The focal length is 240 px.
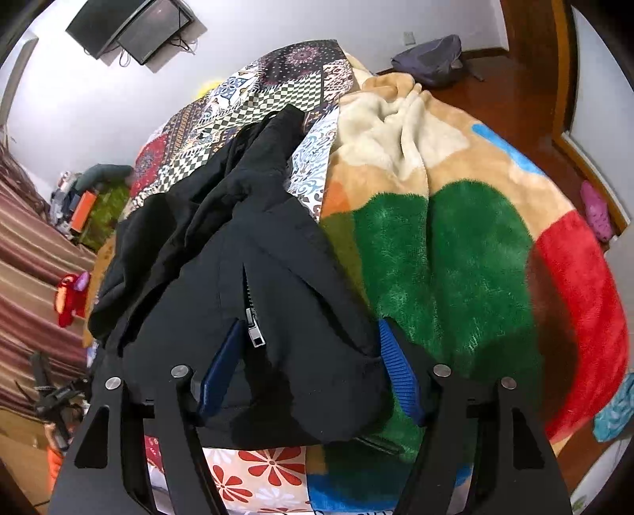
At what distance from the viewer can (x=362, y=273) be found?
11.7 centimetres

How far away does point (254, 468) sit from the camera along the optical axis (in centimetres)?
9.8

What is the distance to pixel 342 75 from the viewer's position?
407mm

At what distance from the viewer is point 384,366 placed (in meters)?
0.095

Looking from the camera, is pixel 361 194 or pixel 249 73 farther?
pixel 249 73

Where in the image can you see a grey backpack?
(428, 60)

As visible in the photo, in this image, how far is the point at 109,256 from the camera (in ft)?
2.563

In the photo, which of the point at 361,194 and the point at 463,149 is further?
the point at 463,149

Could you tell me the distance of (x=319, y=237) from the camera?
12.8 centimetres

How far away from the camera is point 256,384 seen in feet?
0.341

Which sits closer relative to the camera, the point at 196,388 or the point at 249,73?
the point at 196,388

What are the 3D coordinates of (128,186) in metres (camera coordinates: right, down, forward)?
(-1.436, -0.597, 1.487)

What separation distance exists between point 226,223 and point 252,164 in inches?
2.75

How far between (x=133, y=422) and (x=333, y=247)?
12.1cm

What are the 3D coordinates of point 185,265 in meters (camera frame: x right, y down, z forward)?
(-0.105, 0.003, 0.190)

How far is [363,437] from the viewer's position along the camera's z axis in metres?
0.090

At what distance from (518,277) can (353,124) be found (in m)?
0.199

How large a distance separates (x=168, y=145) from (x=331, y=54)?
1.782 ft
